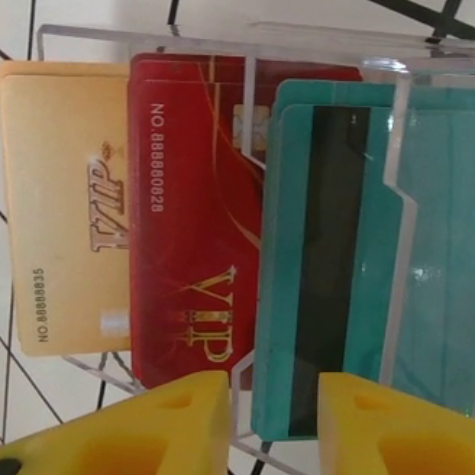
**If this photo were rotated 90 degrees counterclockwise, would the teal card located at [442, 232] be below or above the tan card located at [67, 202]?**
Above

**If the picture were gradually cropped from its right side, which of the teal card located at [442, 232] or the red card located at [188, 202] would survive longer?**
The red card

**Which horizontal direction in the image must a gripper holding the red card located at [188, 202] go to deliver it to the tan card located at [67, 202], right or left?**
Left

